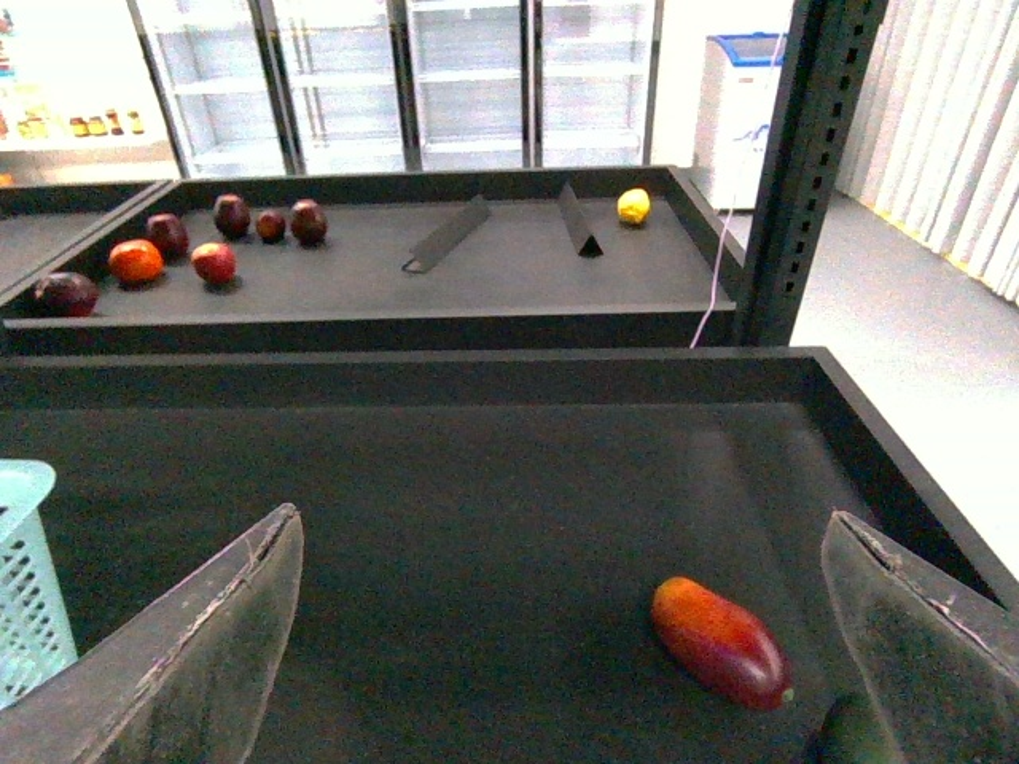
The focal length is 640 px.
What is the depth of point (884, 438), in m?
0.65
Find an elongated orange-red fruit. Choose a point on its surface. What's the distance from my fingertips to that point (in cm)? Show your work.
Where the fingertips would meet: at (559, 532), depth ≈ 10.0 cm
Elongated orange-red fruit: at (717, 637), depth ≈ 47.3 cm
Forward = object depth - fingertip depth = 47.3 - 10.0 = 37.3 cm
Right of the fingertips ≈ 14.8 cm
Down from the fingertips ≈ 16.4 cm
Distance = √(forward² + right² + down²) = √(37.3² + 14.8² + 16.4²) = 43.4 cm
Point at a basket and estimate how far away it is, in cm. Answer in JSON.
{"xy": [37, 643], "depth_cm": 42.0}
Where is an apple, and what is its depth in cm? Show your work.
Pixel: (214, 261)
Edge pixels: (191, 263), (234, 263)
Span in pixels = 234 - 191 = 43 px
True span ≈ 7.1 cm
Depth = focal length × true span / span in pixels = 640 × 7.1 / 43 = 105.7 cm
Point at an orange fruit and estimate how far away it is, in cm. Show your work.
Pixel: (136, 261)
Edge pixels: (131, 240), (139, 282)
Span in pixels = √((139 - 131)² + (282 - 240)²) = 43 px
True span ≈ 7.5 cm
Depth = focal length × true span / span in pixels = 640 × 7.5 / 43 = 111.6 cm
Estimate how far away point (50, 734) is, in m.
0.06
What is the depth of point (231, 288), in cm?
110.5
